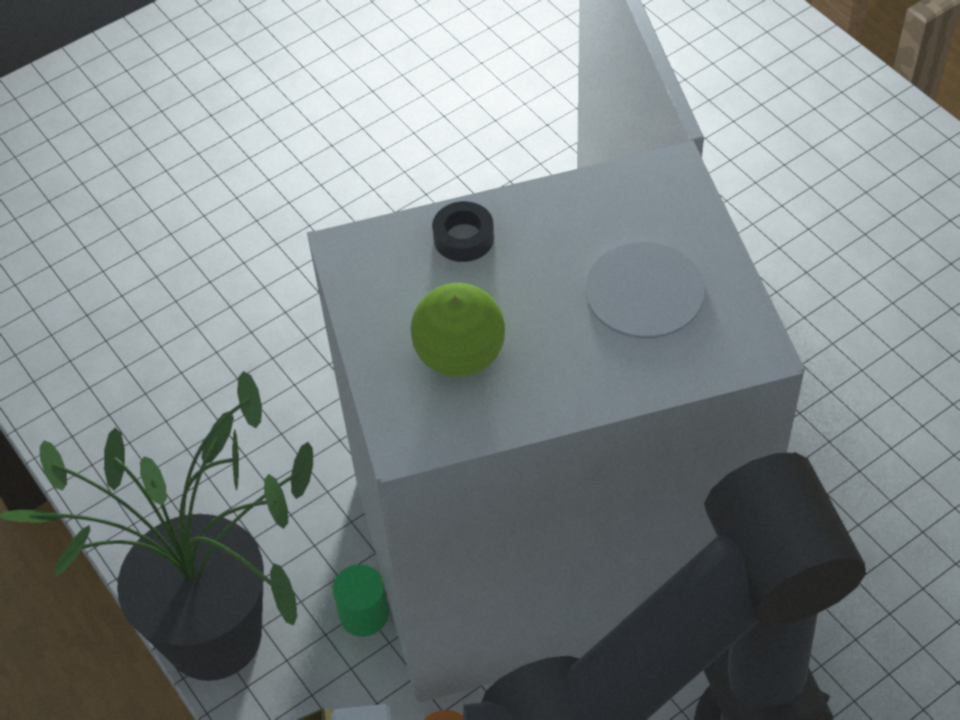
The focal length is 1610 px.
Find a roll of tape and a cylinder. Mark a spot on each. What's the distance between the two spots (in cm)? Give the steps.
Roll of tape: at (462, 217), depth: about 142.2 cm
Cylinder: at (360, 600), depth: about 163.3 cm
Gap across the image: about 38.4 cm
Depth gap = 163.3 - 142.2 = 21.1 cm
Distance = sqrt(gap across the image^2 + depth gap^2) = sqrt(38.4^2 + 21.1^2) = 43.8 cm
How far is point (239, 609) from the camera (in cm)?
155.5
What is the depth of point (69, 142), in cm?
210.1
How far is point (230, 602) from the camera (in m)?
1.560
